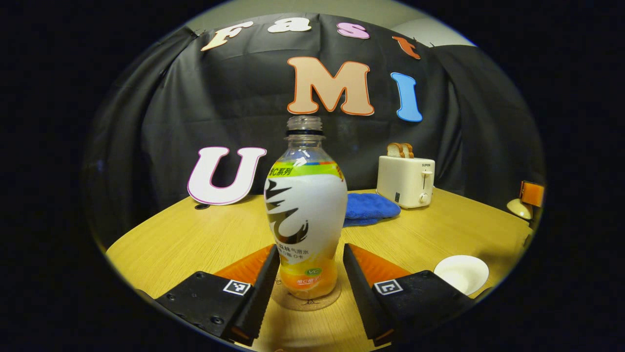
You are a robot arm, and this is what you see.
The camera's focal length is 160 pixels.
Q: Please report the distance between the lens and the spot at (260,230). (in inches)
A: 11.9 inches
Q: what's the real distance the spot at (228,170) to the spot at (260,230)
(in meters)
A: 0.362 meters
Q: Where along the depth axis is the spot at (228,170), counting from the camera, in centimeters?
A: 54.5 centimeters
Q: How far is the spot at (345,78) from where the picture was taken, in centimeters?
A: 51.2 centimeters
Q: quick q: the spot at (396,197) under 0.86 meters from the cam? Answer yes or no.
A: yes
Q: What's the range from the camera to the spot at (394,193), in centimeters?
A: 43.6 centimeters
